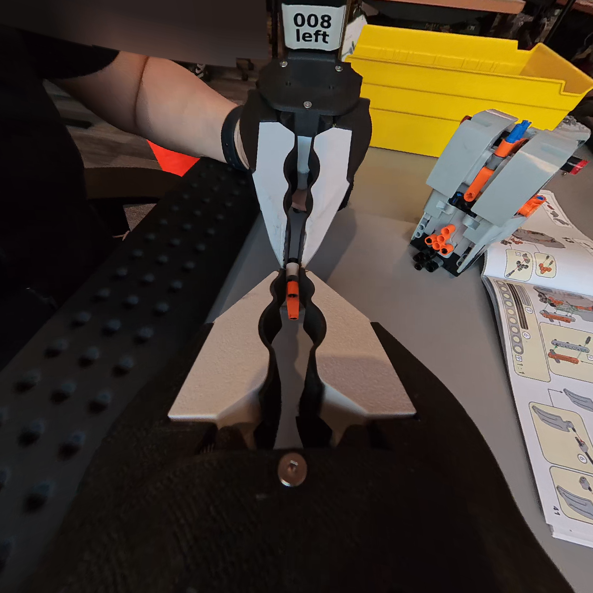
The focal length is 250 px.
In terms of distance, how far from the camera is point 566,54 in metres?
2.281

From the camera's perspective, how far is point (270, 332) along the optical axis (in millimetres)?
107

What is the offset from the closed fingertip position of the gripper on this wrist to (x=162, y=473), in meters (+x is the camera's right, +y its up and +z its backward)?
(-0.025, -0.048, 0.103)

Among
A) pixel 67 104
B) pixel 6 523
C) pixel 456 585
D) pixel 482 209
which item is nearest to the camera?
pixel 456 585

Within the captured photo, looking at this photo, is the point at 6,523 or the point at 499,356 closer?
the point at 6,523

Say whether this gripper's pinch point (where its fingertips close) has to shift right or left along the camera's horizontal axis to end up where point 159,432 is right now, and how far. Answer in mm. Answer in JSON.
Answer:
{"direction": "left", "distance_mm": 32}

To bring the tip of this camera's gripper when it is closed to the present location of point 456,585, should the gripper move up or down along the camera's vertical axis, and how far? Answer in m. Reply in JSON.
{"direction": "down", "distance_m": 0.056}

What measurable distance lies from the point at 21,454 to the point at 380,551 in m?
0.181

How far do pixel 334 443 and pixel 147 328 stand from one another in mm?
144

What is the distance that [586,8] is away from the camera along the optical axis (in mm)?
1951

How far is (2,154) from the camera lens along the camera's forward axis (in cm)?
16.8

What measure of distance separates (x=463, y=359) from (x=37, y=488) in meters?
0.266

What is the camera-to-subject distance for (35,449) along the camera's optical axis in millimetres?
128

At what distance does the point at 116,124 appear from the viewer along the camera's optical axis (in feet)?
1.040

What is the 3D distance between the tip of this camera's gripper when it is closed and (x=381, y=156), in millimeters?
318

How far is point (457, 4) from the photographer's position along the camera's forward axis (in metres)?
1.028

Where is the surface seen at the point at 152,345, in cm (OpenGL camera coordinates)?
(-9.5, -3.2, -16.4)

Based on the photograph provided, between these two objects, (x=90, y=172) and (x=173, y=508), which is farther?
(x=90, y=172)

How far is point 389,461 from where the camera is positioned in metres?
0.051

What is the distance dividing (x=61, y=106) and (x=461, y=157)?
3.096 meters

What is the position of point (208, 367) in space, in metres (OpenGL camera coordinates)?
(-0.028, -0.022, -0.078)

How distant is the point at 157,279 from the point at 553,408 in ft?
0.983

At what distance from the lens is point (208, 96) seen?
28.4 centimetres

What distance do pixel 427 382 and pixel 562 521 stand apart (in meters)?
0.160

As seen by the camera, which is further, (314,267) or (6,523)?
(314,267)

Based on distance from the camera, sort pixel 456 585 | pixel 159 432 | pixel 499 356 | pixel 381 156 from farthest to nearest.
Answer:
pixel 381 156 → pixel 499 356 → pixel 159 432 → pixel 456 585

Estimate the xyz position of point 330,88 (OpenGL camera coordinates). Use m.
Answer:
(0.024, 0.147, -0.175)
